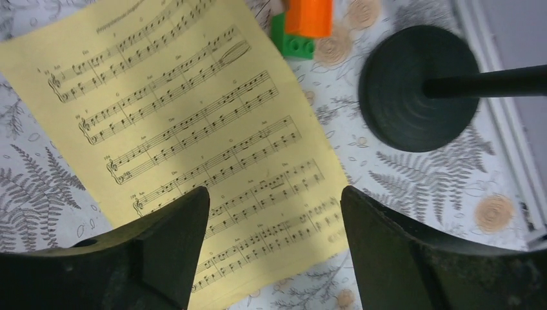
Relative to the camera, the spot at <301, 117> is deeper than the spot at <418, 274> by 183 millimetres.
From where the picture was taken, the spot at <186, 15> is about 237 millimetres away.
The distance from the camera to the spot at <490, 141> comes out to 273 millimetres.
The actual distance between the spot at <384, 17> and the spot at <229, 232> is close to 244 millimetres.
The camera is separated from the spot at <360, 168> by 267 millimetres.
